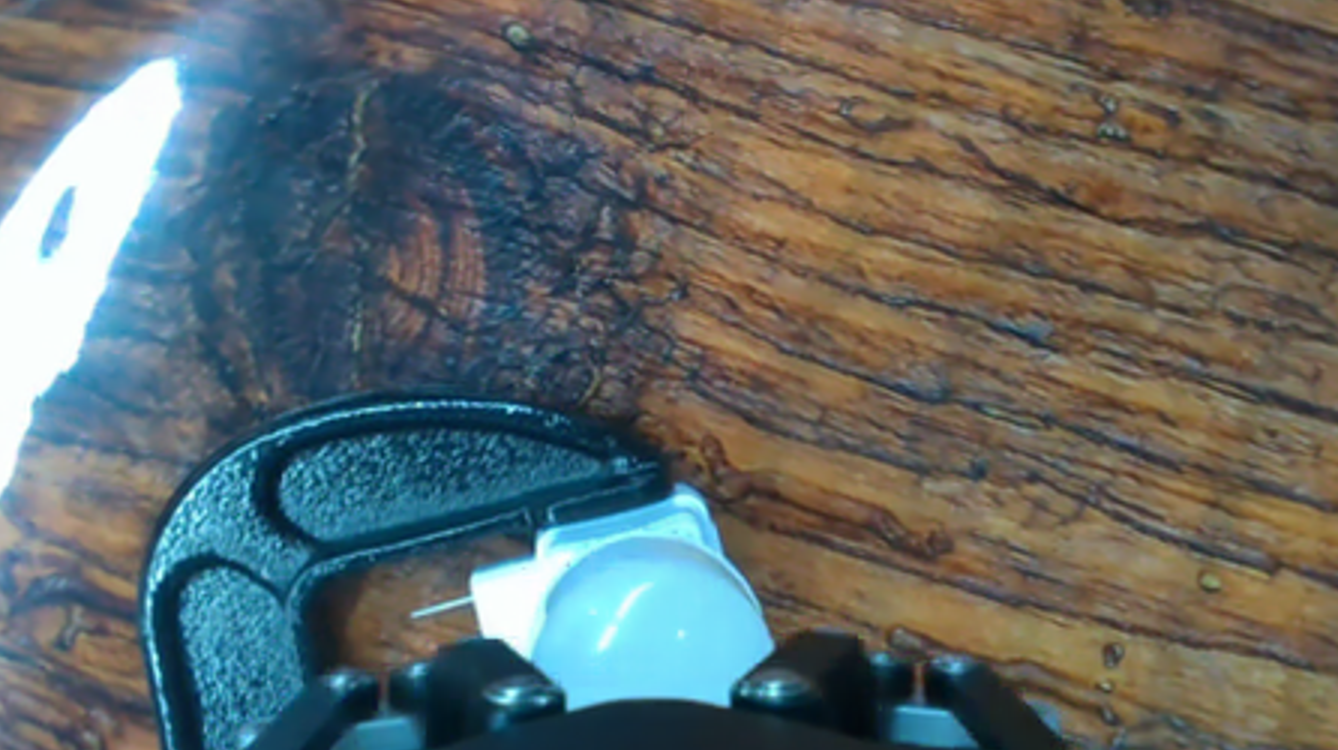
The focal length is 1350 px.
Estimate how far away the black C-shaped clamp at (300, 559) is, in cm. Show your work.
True size ≈ 11.8 cm
Endpoints: (145, 653), (545, 411)
Size in the image = sqrt((545 - 145)^2 + (653 - 411)^2) = 468 px
Distance = focal length * true size / size in the image = 1350 * 11.8 / 468 = 34.0 cm
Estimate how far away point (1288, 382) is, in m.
0.370
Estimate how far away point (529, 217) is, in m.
0.361
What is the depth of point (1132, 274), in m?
0.369
